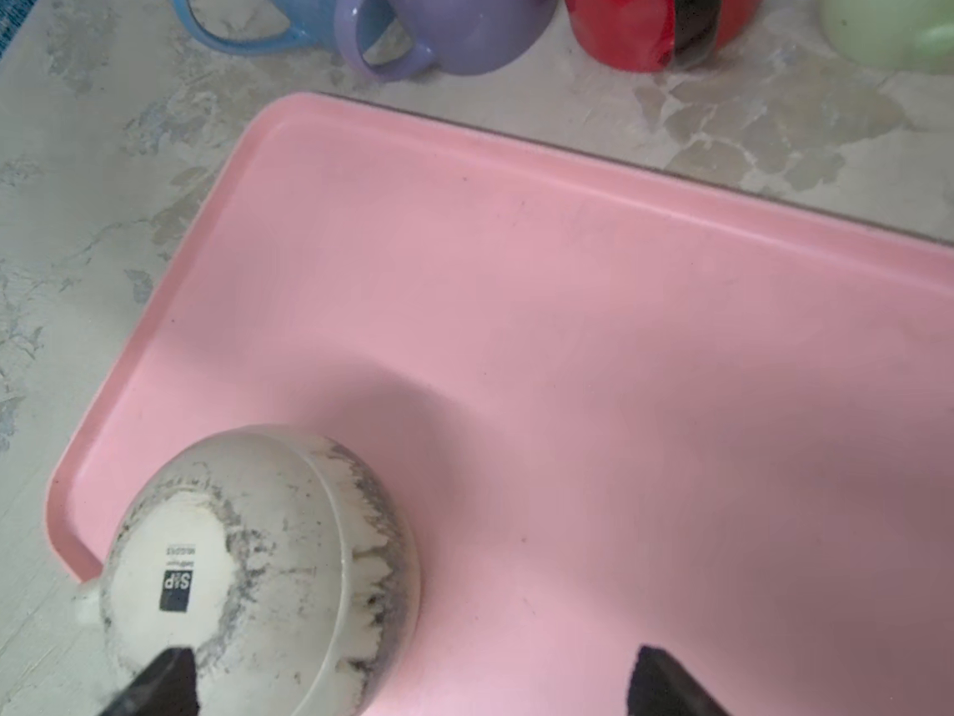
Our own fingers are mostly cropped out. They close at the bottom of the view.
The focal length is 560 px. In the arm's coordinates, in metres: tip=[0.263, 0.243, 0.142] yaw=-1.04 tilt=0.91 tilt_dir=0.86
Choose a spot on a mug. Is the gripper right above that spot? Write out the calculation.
Mug: pixel (263, 594)
Going straight down, the gripper lands at: (540, 644)
Gap right in the picture ≈ -0.056 m
Gap up in the picture ≈ 0.015 m
Picture right, in the arm's axes = (cos(yaw), sin(yaw)) = (cos(-1.04), sin(-1.04)) = (0.506, -0.862)
Picture up, in the arm's axes = (-sin(yaw), cos(yaw)) = (0.862, 0.506)
Move = gap right * picture right + gap up * picture up = -0.056 * (0.506, -0.862) + 0.015 * (0.862, 0.506) = (-0.015, 0.056) m
Target = tip + move = (0.263, 0.243) + (-0.015, 0.056) = (0.248, 0.299) m
Distance to move = sqrt((-0.015)^2 + 0.056^2) = 0.058 m
Lined up (within 0.02 m)? 0.058 >= 0.02, so no
